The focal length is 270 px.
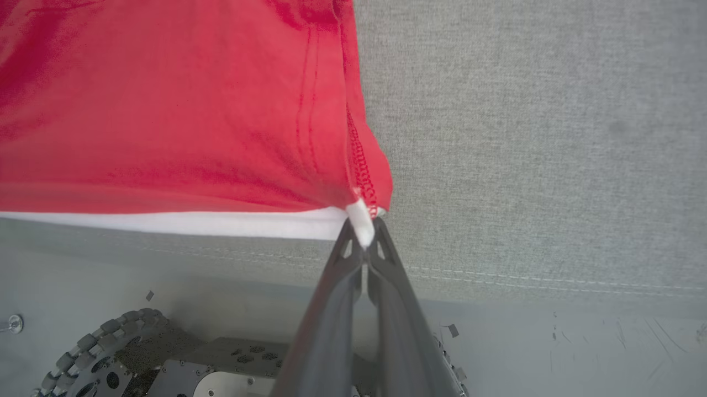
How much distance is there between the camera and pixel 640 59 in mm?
133

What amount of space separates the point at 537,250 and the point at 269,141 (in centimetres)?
15.1

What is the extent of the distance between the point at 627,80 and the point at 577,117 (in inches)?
1.25

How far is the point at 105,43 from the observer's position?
17.8 cm

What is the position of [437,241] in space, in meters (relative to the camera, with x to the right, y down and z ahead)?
(0.047, 0.025, 0.153)

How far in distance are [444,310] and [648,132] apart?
5.48 inches

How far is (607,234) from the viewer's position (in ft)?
0.443

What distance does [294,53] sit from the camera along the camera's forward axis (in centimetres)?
15.1

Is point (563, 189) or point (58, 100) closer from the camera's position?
point (563, 189)

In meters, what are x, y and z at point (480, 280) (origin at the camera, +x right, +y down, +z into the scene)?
(0.069, 0.046, 0.149)

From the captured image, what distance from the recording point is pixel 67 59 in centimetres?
18.2

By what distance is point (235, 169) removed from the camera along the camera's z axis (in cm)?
15.7

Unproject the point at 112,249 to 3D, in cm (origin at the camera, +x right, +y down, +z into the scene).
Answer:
(-17.2, 3.8, 19.1)

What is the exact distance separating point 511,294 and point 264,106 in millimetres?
168

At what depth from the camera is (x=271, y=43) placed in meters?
0.153

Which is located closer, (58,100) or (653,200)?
(653,200)

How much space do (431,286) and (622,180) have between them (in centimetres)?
11.0

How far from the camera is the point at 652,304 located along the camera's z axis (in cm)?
13.3

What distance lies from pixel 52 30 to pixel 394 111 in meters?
0.251

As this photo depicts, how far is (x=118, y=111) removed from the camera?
17.5cm
